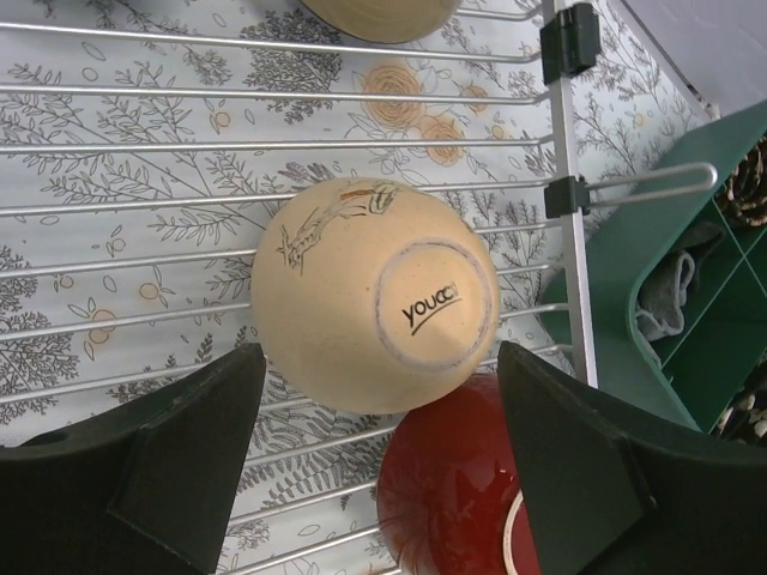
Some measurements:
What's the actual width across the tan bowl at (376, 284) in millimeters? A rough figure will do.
The tan bowl at (376, 284): about 100 mm.
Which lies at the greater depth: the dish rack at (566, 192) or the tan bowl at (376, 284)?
The dish rack is more distant.
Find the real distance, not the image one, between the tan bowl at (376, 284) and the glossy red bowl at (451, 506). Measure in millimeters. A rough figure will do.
Approximately 100 mm.
